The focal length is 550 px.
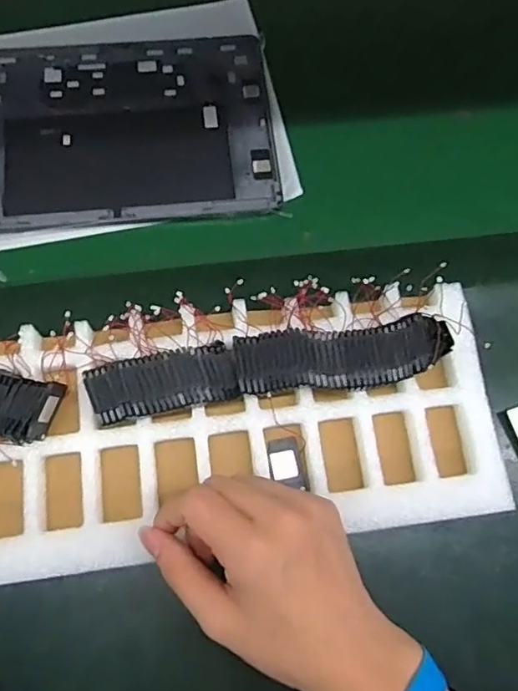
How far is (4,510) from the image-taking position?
0.34m

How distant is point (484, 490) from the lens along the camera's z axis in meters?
0.35

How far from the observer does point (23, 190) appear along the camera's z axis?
1.358 ft

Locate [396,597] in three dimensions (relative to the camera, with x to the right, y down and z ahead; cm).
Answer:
(8.5, 15.7, 35.4)

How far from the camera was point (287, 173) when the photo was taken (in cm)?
43.0

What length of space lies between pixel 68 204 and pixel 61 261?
0.155ft

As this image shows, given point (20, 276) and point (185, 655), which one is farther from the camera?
point (20, 276)

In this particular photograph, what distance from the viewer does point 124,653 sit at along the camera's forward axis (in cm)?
33.4

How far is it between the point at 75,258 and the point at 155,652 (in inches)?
10.59

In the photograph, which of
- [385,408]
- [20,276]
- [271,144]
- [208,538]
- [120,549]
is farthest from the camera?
[271,144]

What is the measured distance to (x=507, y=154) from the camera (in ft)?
1.51

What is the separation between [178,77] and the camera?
0.45m

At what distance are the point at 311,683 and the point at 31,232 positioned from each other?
34.3 centimetres

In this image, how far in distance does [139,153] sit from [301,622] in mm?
349

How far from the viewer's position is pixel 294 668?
273 mm

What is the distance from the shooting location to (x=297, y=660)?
0.27 m

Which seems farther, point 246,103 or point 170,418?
point 246,103

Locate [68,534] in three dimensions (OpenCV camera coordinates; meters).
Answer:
(-0.113, 0.111, 0.323)

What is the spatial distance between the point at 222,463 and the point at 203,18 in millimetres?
375

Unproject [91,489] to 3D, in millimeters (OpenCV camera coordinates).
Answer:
(-102, 87, 332)

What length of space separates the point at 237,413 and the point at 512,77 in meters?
0.37

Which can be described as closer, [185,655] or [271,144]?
[185,655]

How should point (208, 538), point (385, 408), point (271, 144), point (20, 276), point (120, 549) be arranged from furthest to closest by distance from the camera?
1. point (271, 144)
2. point (20, 276)
3. point (385, 408)
4. point (120, 549)
5. point (208, 538)
